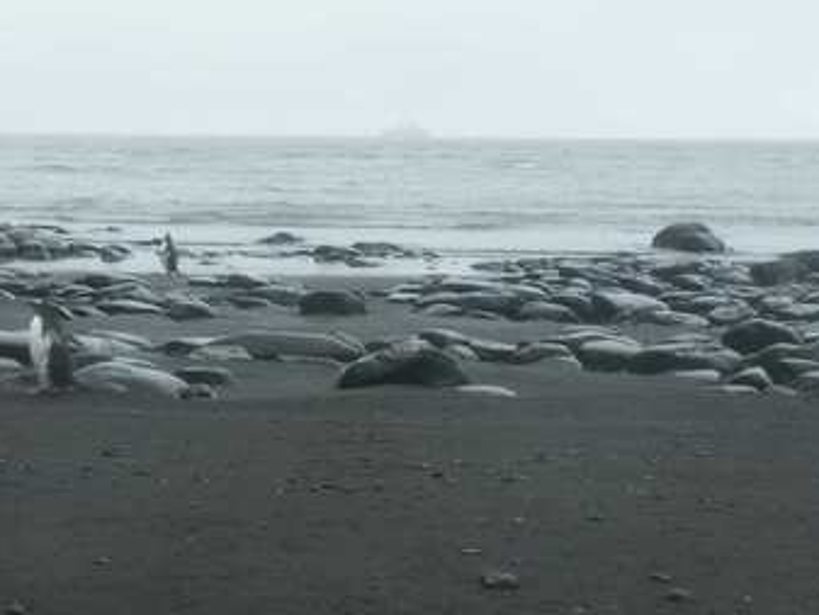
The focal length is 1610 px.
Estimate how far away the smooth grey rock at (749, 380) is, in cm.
1160.9
